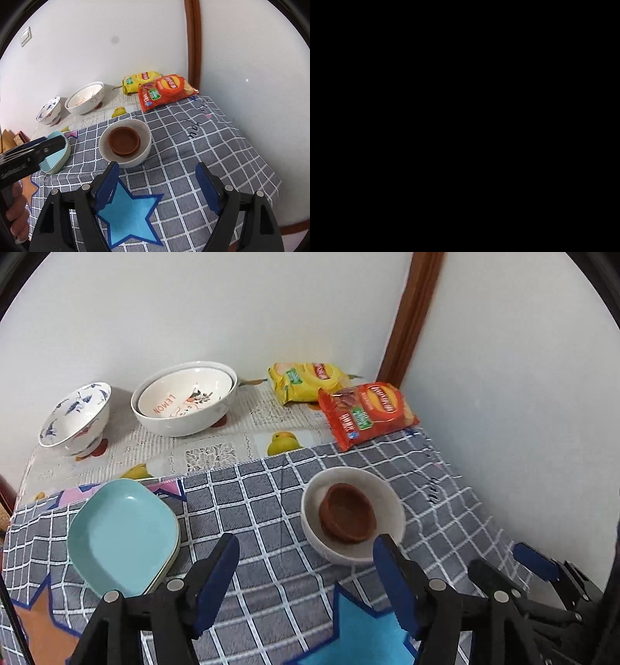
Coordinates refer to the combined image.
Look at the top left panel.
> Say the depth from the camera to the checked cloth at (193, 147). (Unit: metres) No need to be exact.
It's roughly 0.28 m from the lens.
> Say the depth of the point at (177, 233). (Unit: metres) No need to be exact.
It's roughly 0.16 m from the lens.
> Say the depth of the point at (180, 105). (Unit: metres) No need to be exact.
It's roughly 0.40 m from the lens.
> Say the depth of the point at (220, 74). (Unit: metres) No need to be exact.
It's roughly 0.40 m from the lens.
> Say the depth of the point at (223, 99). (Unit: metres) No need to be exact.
It's roughly 0.44 m from the lens.
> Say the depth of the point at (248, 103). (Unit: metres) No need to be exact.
It's roughly 0.31 m from the lens.
